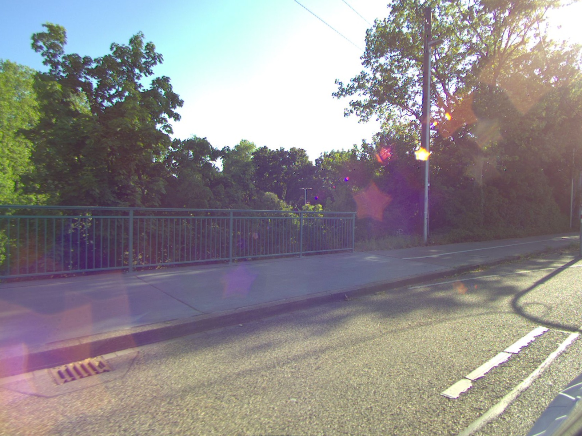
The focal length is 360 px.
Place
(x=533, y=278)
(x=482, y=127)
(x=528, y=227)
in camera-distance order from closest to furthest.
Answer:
(x=533, y=278)
(x=482, y=127)
(x=528, y=227)

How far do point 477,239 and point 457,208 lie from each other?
2.22 metres

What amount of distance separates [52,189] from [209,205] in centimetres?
360

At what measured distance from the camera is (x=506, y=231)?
858 inches

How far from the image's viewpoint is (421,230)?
1800cm

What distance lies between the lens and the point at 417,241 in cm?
1552

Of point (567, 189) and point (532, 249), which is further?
point (567, 189)

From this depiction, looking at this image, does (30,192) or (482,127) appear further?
(482,127)

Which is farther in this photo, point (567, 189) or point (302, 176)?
point (302, 176)

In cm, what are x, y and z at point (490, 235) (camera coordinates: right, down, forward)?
(1093, 93, 2013)

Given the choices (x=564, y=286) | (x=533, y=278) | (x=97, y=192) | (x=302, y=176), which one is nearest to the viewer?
(x=97, y=192)

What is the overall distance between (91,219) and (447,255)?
10699 mm

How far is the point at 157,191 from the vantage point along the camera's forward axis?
9236 millimetres

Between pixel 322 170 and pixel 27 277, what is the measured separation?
5342cm

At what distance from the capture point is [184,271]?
7526mm

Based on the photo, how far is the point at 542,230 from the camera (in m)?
26.8

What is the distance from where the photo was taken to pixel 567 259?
12719 millimetres

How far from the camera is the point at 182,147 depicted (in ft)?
35.5

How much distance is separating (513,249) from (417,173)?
224 inches

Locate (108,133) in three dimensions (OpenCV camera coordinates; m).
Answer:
(-4.01, -1.80, 7.81)

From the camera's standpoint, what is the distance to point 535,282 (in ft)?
27.3

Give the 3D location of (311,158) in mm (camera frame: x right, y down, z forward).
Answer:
(3490, -9644, 61327)

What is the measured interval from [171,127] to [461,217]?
16.5m
